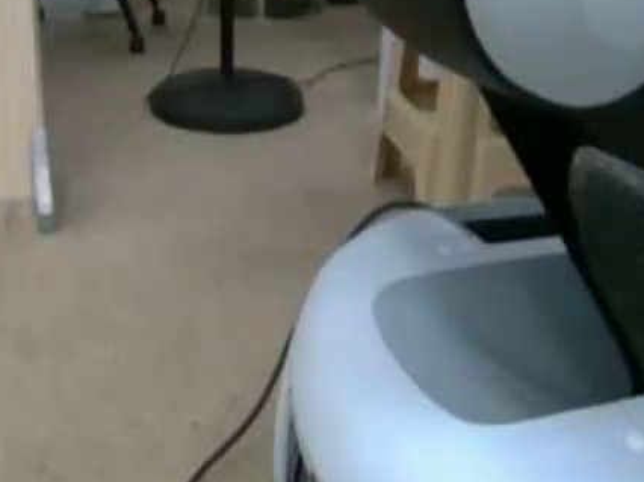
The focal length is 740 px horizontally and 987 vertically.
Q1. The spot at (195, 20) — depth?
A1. 252.2 centimetres or so.

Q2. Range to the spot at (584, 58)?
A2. Its depth is about 35.6 centimetres.

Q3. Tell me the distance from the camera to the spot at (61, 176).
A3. Looks like 136.3 centimetres.

